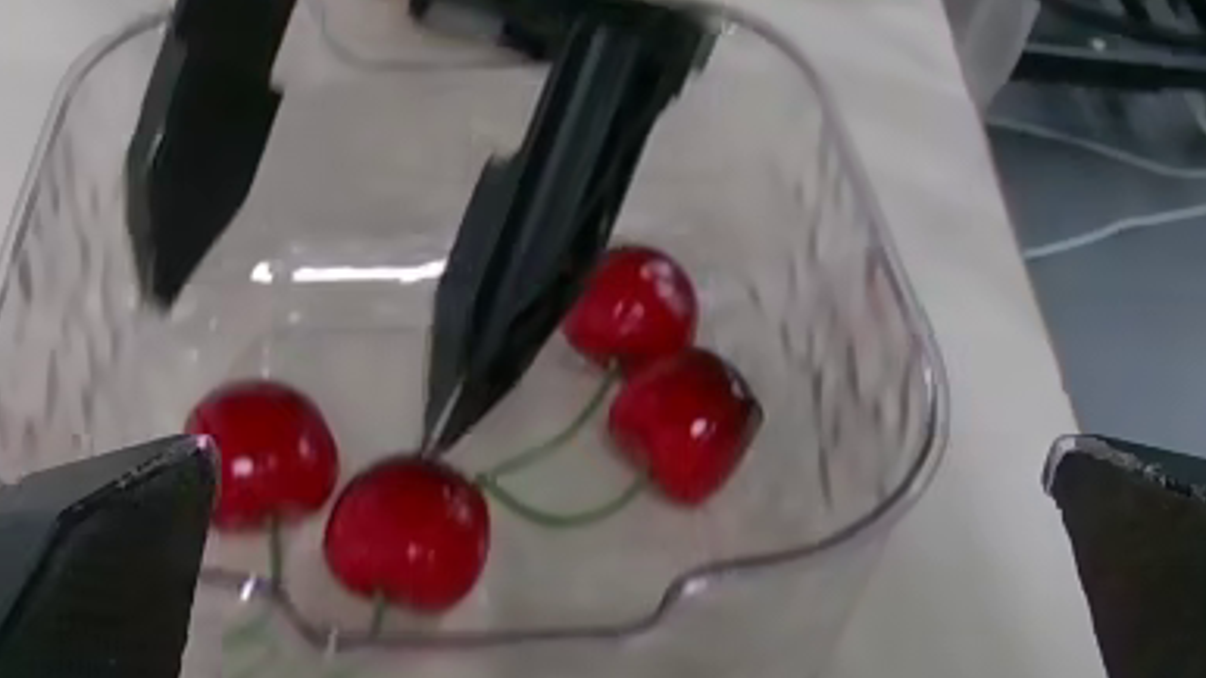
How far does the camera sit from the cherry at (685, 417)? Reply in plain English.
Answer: It's roughly 253 millimeters from the lens.
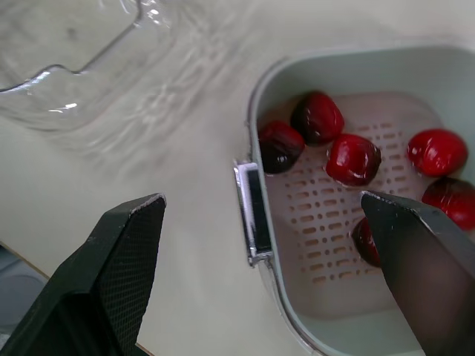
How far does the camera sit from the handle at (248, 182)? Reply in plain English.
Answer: It's roughly 130 millimeters from the lens.
